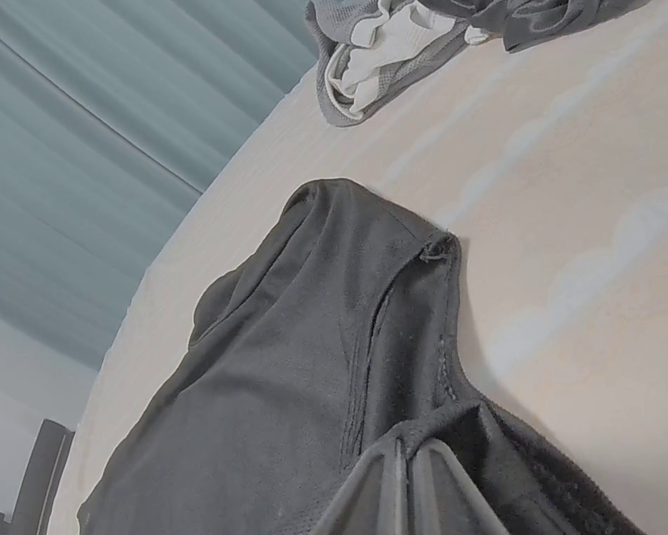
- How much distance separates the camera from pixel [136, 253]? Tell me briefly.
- Pixel [136, 253] appears at a camera distance of 179.3 centimeters.
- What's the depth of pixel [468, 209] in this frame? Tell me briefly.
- The range from the camera to pixel [468, 209] is 15.6 centimeters.
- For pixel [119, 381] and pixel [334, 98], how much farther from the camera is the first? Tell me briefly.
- Taking pixel [334, 98] as the reference, pixel [119, 381] is farther away by 35.8 centimeters.
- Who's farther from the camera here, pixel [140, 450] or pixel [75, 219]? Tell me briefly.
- Of pixel [140, 450] and pixel [75, 219], the one farther from the camera is pixel [75, 219].
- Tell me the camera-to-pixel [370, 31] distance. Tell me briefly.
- Pixel [370, 31] has a depth from the camera of 28.2 centimeters.
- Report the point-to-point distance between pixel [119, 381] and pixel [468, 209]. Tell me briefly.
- The vector from pixel [119, 381] to pixel [468, 209] has a length of 79.7 centimeters.
